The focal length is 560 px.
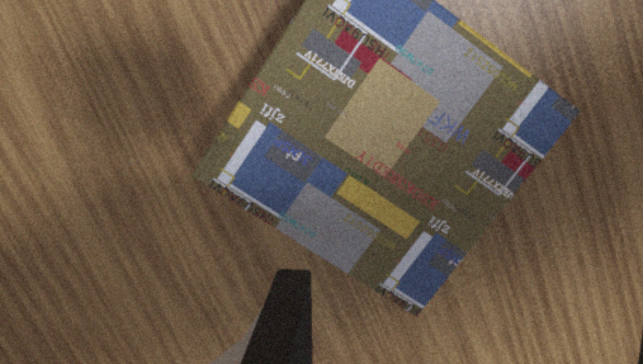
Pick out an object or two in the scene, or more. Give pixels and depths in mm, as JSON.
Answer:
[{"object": "box", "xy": [383, 131], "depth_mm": 193}]

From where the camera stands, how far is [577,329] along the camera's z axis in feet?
0.940

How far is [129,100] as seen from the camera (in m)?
0.266

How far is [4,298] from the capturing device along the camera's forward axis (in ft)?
0.979

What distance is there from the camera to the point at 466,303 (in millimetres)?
286

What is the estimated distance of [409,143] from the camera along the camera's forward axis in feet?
0.636

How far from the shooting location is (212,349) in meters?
0.301

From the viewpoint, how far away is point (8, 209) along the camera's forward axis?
28.5 cm
